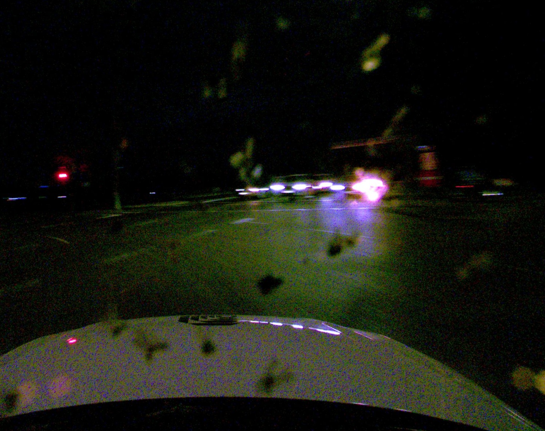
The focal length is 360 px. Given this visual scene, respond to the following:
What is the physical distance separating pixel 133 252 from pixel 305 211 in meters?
8.98

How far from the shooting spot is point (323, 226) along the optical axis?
11337mm

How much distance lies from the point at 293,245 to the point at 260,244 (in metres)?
0.75

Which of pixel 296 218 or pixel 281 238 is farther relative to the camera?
pixel 296 218

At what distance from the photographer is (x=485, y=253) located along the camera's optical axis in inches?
285

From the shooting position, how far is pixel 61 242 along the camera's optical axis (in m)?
9.33

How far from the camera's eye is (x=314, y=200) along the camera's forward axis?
2199 cm

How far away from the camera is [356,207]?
1688 cm

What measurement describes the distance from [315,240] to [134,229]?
6108mm

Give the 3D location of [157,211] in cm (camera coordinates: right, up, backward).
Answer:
(-599, 17, -1798)

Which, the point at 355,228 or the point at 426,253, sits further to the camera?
the point at 355,228

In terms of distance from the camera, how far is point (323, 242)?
863 cm

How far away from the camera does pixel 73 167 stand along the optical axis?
62.3ft

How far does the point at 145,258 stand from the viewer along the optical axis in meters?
7.12

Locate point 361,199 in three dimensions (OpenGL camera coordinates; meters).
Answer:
(4.79, 0.95, -21.37)

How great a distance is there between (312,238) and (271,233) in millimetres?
1259

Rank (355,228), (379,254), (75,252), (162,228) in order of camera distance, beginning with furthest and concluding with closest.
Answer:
1. (162,228)
2. (355,228)
3. (75,252)
4. (379,254)

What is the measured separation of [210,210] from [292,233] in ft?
28.6

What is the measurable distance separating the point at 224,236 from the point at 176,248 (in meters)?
1.77

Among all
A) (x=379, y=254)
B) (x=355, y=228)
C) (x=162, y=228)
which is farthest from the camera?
(x=162, y=228)

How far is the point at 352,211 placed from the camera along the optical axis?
50.6 ft

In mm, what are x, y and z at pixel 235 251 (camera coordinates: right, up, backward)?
(-828, -749, -7777)

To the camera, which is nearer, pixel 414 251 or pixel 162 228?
pixel 414 251
